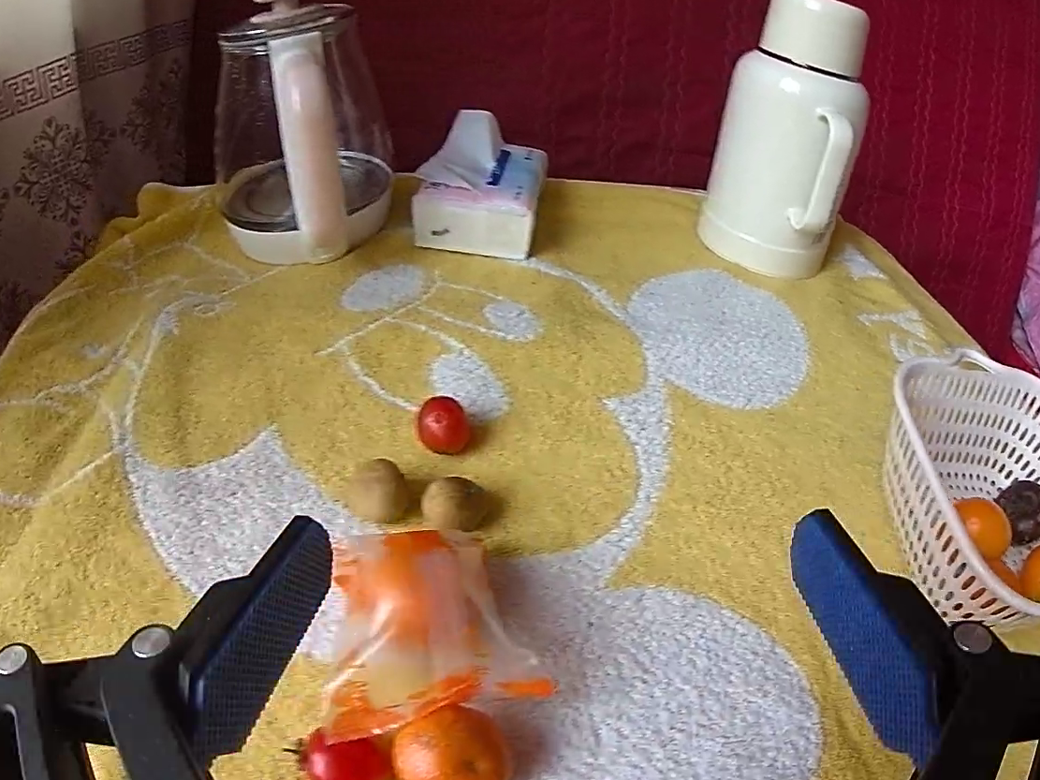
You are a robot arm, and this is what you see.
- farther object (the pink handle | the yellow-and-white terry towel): pink handle
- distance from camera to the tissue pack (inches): 16.6
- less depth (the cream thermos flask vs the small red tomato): small red tomato
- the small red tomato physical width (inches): 1.2
